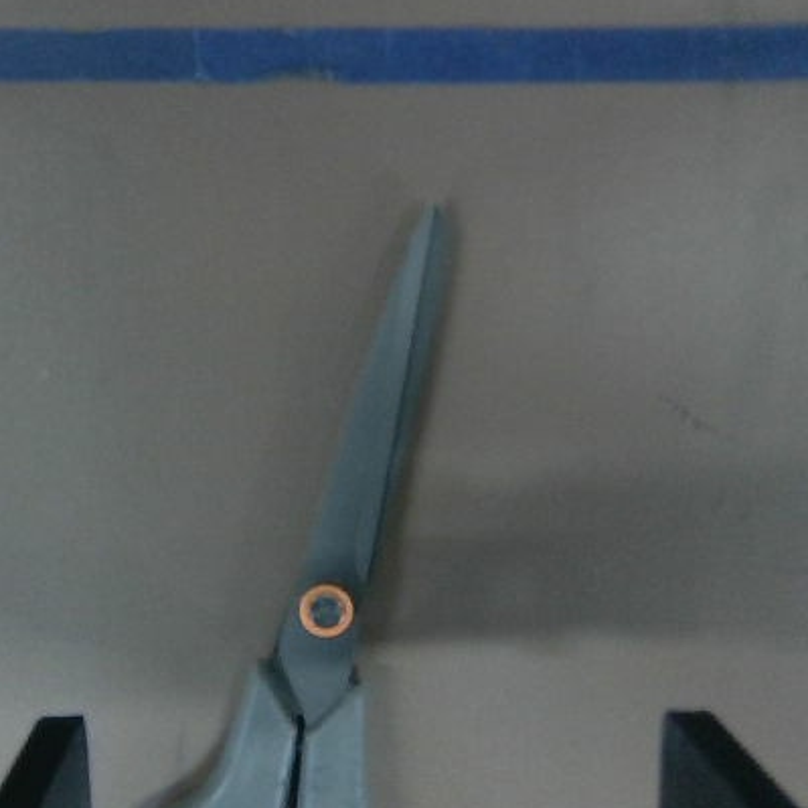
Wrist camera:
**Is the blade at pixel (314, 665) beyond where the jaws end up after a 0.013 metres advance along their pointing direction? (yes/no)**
yes

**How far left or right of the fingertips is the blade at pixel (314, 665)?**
0.008 metres to the left

